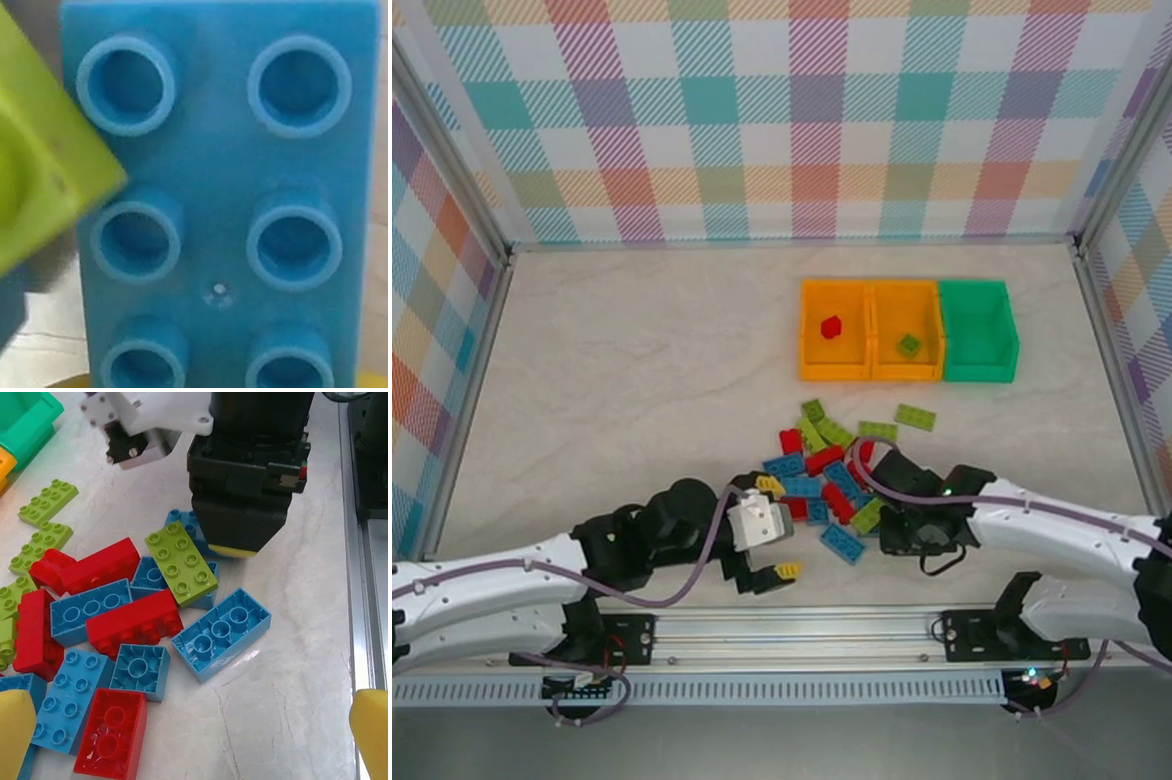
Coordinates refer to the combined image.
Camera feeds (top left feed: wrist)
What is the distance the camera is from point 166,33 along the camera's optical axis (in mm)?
62

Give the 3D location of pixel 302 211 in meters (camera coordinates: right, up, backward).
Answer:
(0.011, -0.002, -0.062)

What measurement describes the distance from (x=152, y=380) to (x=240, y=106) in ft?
0.110

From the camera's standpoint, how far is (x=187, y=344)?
7.2 centimetres

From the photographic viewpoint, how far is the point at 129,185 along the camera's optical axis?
0.067 metres

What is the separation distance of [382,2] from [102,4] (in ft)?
0.140

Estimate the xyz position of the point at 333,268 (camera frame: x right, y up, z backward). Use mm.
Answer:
(14, -7, -64)

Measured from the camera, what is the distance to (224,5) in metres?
0.061

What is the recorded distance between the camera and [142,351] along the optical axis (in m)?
0.073

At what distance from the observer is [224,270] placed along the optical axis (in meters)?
0.069

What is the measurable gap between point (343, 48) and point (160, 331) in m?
0.036

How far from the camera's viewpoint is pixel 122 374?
0.242ft

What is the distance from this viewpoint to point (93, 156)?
6.2 centimetres
